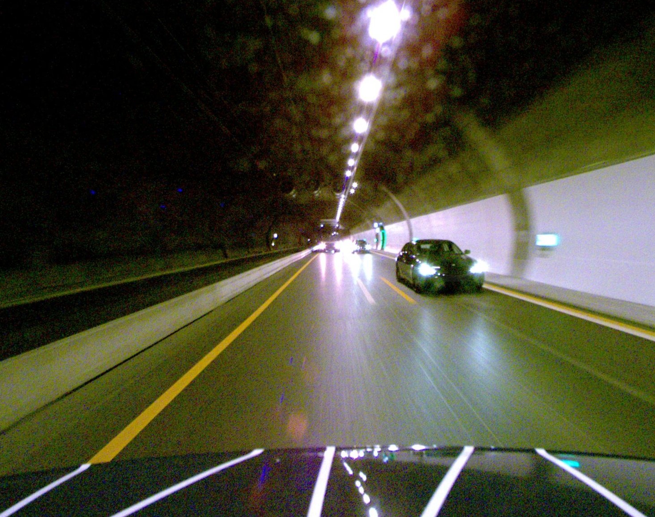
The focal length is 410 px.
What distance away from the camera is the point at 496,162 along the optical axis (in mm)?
13859

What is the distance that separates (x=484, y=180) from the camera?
1567cm

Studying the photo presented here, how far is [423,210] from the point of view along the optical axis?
2773cm

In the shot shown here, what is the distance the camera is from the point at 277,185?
42.4 metres

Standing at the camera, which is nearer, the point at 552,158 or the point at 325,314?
the point at 325,314

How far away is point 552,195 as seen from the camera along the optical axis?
38.1 ft

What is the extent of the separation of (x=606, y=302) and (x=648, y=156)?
3.37 metres

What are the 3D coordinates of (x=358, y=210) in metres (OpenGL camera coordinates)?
(4.83, 7.77, -65.49)

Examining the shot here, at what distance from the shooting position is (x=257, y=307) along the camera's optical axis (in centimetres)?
1029

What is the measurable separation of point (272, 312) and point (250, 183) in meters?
27.3

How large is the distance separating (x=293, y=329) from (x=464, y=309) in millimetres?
4196

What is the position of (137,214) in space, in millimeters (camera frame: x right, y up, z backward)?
(-9825, 2310, -21070)

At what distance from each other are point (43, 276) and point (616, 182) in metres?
17.3

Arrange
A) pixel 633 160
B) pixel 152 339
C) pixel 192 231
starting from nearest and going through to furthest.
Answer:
pixel 152 339
pixel 633 160
pixel 192 231

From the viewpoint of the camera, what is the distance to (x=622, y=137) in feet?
26.9

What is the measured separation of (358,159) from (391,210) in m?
12.6

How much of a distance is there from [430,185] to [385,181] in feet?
28.9

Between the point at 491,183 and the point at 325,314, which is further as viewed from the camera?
the point at 491,183

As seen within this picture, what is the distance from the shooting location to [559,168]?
10.8 m

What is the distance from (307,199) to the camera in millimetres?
64294

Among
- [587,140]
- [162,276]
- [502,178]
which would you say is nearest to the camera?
[587,140]

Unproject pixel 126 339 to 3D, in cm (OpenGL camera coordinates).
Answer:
(-268, -107, -551)

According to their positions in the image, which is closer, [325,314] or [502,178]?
[325,314]
